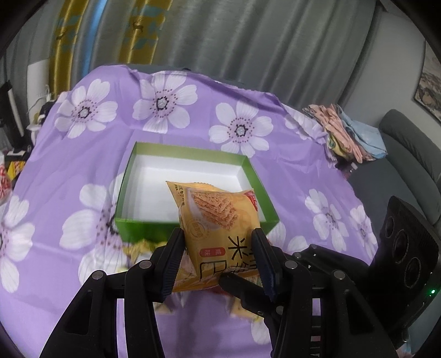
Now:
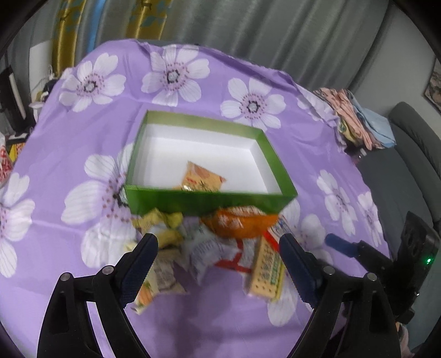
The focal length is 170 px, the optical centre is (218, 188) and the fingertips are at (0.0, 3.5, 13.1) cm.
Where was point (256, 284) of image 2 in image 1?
[238, 306]
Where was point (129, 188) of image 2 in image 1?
[118, 220]
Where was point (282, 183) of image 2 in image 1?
[265, 210]
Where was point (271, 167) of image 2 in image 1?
[255, 194]
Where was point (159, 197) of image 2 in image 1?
[146, 228]
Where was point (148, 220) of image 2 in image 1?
[136, 249]
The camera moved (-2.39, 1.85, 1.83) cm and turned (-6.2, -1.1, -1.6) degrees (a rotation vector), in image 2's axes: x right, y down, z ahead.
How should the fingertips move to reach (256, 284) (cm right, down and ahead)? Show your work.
Match in image 1: (238, 306)
Lens distortion: too large to triangulate
Depth ~ 20.4 cm
Right of the camera ~ 5.2 cm
Down from the camera ~ 13.4 cm
Offset = (right, down, depth) - fingertips = (5.2, 13.4, 20.4) - (0.0, 3.5, 13.1) = (5.2, 9.9, 7.3) cm
Is that point where the fingertips would close? no
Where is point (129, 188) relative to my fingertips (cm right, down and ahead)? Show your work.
Match in image 1: (118, 220)
Lens distortion: too large to triangulate
Depth ~ 18.4 cm
Right of the camera ~ -10.8 cm
Down from the camera ~ 0.0 cm
Offset = (right, down, depth) - fingertips = (-10.8, 0.0, 18.4) - (0.0, 3.5, 13.1) = (-10.8, -3.5, 5.3) cm
Is that point where the fingertips would close? no
